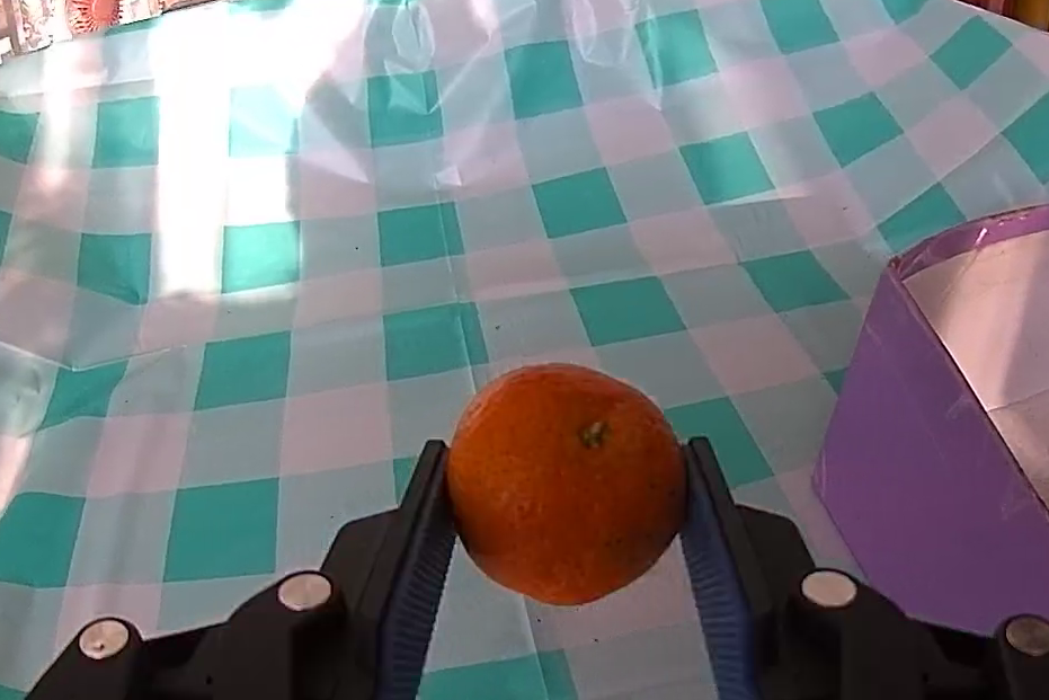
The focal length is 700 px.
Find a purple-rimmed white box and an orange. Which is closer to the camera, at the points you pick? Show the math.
Purple-rimmed white box: pixel (983, 441), depth: about 17.0 cm
Orange: pixel (563, 466), depth: about 10.1 cm
Comparison: 10.1 < 17.0
Answer: orange
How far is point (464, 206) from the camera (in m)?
0.49
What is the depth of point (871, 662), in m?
0.06
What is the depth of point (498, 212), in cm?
48.9
